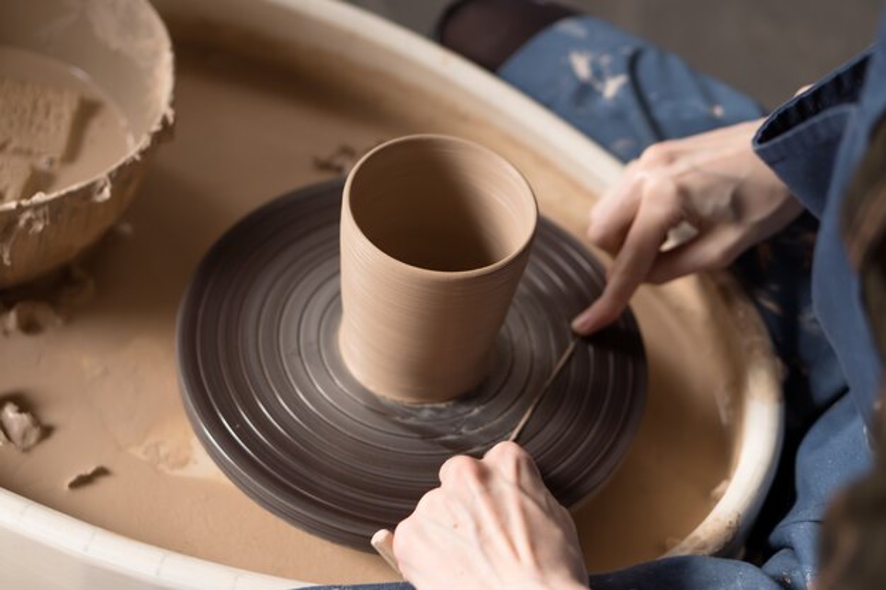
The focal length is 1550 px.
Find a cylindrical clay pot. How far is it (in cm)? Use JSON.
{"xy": [429, 263], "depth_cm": 81.3}
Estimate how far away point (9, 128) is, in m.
0.816
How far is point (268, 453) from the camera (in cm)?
75.0
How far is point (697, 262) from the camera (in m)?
0.822
